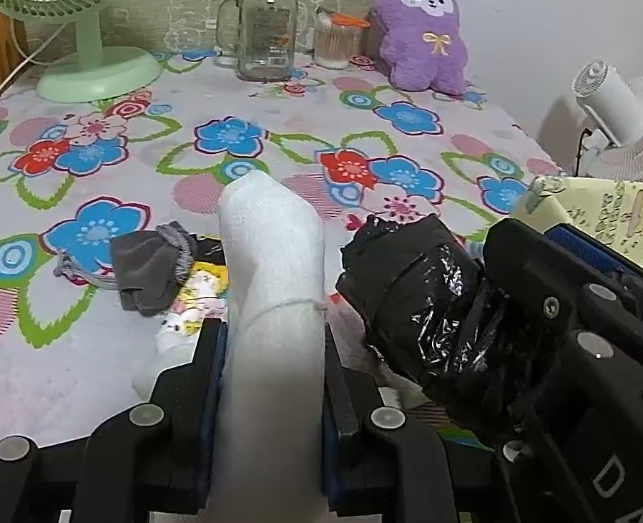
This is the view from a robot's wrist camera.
what depth is the point at (495, 374) at
[a] 3.6 cm
[b] 6.5 cm
[c] 11.8 cm
[d] 2.0 cm
Answer:
[c]
Which is more close to camera, the point at (249, 16) or the point at (221, 335)?
[a] the point at (221, 335)
[b] the point at (249, 16)
Answer:
[a]
What's the camera's distance to the point at (290, 51)?
[a] 51.6 cm
[b] 26.3 cm
Answer:
[a]
Please tell me the depth of the point at (269, 286) as seen from the camera.
[a] 14.0 cm
[b] 9.1 cm
Answer:
[b]
What is the depth separation between the point at (56, 484) and the point at (596, 114), the farther of the two?
[a] 95.3 cm
[b] 61.0 cm
[c] 149.1 cm
[d] 233.2 cm
Answer:
[b]
What is the true 3D distance from the point at (290, 51) to the point at (249, 16)?
[a] 4.0 cm
[b] 7.0 cm
Answer:
[b]
